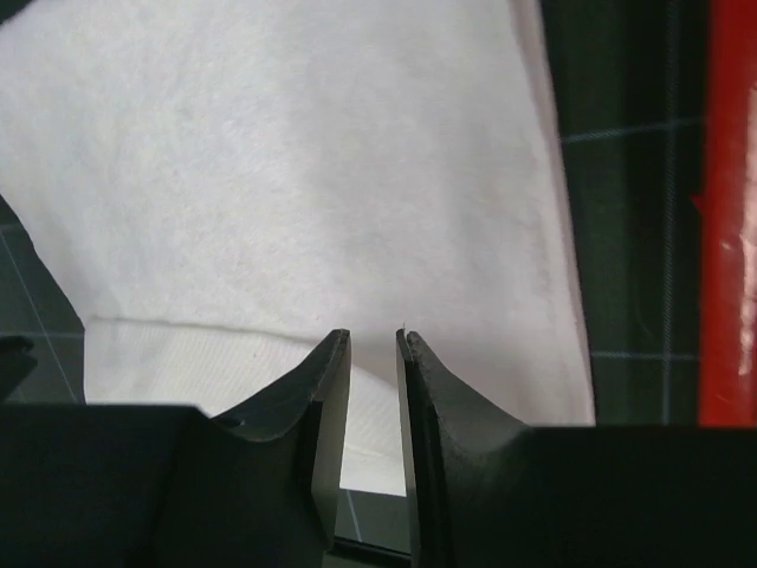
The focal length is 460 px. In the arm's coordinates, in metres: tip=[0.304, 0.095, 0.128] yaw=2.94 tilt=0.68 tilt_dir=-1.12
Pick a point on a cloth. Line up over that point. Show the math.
Cloth: at (240, 178)
Where the gripper would land: (462, 258)
Error right in the picture ≈ -0.135 m
Error up in the picture ≈ 0.033 m
Picture right, in the arm's axes = (cos(yaw), sin(yaw)) = (cos(2.94), sin(2.94)) = (-0.980, 0.200)
Picture up, in the arm's axes = (-sin(yaw), cos(yaw)) = (-0.200, -0.980)
Move = error right × picture right + error up × picture up = -0.135 × (-0.980, 0.200) + 0.033 × (-0.200, -0.980) = (0.126, -0.059) m
Goal = tip + move = (0.304, 0.095) + (0.126, -0.059) = (0.430, 0.036) m
Length of the move = √(0.126² + (-0.059)²) = 0.139 m
Lined up before the move (within 0.02 m)? 0.139 ≥ 0.02, so no
